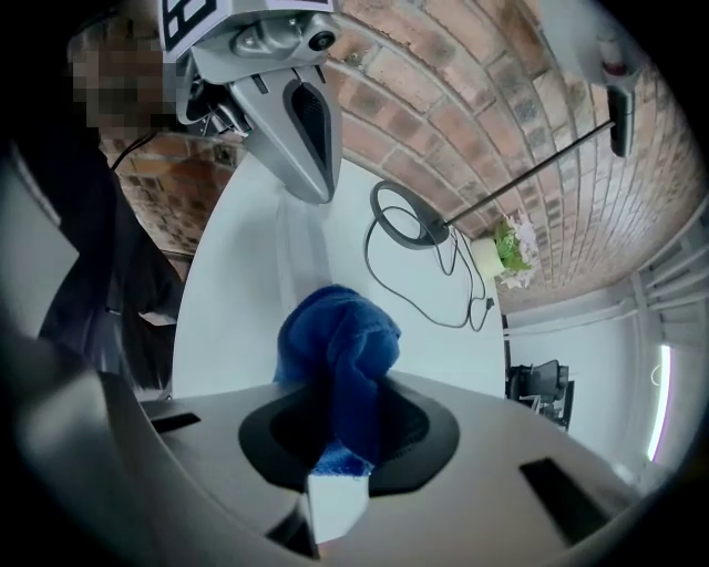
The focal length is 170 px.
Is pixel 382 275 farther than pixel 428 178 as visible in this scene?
No

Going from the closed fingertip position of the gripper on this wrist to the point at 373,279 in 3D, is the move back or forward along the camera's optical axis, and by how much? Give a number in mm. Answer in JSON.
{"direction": "forward", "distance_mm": 114}

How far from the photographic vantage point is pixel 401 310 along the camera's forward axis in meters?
0.232

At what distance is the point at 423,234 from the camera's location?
30.0cm

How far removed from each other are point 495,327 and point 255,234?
26.05 inches

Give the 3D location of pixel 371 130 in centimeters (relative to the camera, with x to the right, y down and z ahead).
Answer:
(3.1, -24.8, 21.7)

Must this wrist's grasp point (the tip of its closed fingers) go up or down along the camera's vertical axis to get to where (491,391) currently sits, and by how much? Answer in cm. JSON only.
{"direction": "down", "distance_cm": 25.8}

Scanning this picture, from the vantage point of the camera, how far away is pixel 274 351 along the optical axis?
0.139 metres

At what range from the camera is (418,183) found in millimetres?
316

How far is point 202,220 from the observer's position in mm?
397

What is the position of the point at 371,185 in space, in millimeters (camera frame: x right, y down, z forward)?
(34, -176, 280)

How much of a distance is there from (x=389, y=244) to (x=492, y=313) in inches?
17.99

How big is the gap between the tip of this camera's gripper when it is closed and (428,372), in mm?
195

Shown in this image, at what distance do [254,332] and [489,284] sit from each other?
64.8 cm

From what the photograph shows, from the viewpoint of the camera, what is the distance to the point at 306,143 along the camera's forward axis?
0.091 metres

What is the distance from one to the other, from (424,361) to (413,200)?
30.6 cm

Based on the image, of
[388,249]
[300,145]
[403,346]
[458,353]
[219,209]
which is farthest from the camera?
[458,353]

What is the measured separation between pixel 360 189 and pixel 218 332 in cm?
27.6

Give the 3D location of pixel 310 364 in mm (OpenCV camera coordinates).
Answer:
(-26, 52, 96)

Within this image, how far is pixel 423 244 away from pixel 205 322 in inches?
12.63

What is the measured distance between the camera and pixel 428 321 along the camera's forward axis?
0.256m

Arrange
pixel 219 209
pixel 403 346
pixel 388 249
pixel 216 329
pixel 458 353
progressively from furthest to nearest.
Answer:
pixel 458 353 → pixel 388 249 → pixel 403 346 → pixel 219 209 → pixel 216 329

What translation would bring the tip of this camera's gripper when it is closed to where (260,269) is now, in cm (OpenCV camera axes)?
(-8.3, -6.5, 4.5)

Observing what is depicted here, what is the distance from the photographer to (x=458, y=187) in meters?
0.310

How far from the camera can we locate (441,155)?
24.6 cm

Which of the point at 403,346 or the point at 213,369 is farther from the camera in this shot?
the point at 403,346

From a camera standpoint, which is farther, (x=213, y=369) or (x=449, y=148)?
(x=449, y=148)
